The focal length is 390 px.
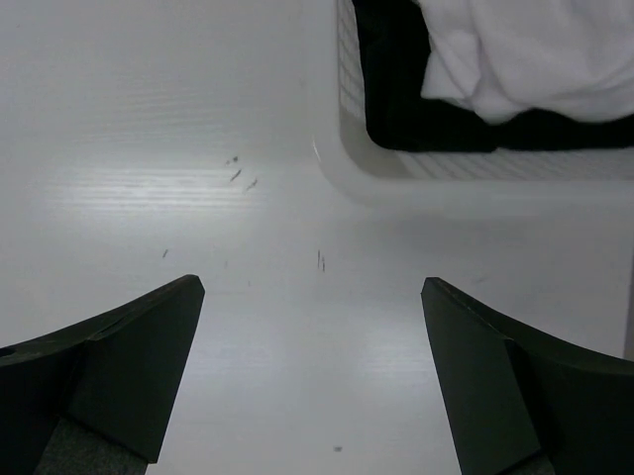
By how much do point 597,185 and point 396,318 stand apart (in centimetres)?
16.3

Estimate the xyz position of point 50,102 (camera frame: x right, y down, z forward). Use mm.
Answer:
(-201, -97, 280)

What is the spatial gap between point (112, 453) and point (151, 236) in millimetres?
224

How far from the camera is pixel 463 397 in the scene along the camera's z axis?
0.352 ft

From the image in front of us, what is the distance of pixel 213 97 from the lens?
0.909ft

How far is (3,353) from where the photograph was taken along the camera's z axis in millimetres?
76

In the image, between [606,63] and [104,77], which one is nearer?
[606,63]

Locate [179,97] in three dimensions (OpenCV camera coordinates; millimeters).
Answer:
(-105, -99, 278)

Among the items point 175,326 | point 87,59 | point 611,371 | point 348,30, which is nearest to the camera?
point 611,371

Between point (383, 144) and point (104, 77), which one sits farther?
point (104, 77)

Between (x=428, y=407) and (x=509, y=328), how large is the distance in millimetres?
244

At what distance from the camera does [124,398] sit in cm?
9.4

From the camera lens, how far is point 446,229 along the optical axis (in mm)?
286

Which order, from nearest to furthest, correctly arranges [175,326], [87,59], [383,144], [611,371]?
1. [611,371]
2. [175,326]
3. [383,144]
4. [87,59]

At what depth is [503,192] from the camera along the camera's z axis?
182 mm

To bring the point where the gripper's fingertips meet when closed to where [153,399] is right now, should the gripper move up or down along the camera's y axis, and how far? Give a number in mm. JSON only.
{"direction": "down", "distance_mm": 28}

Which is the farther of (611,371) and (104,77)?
(104,77)

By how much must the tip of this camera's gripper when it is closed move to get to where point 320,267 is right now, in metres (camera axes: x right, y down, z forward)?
(0.002, 0.006, 0.143)

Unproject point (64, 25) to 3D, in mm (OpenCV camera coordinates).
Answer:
(-185, -149, 273)

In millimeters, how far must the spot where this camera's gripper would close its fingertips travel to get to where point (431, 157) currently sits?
119

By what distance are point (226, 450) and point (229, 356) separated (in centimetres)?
8.3

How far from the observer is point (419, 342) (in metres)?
0.30

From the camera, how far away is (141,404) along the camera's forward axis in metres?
0.10

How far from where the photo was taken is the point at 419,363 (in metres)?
0.30

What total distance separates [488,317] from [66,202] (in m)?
0.31

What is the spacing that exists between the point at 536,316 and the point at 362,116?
204 millimetres

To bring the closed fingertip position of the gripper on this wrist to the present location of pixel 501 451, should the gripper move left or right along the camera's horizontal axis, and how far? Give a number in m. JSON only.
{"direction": "right", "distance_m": 0.044}
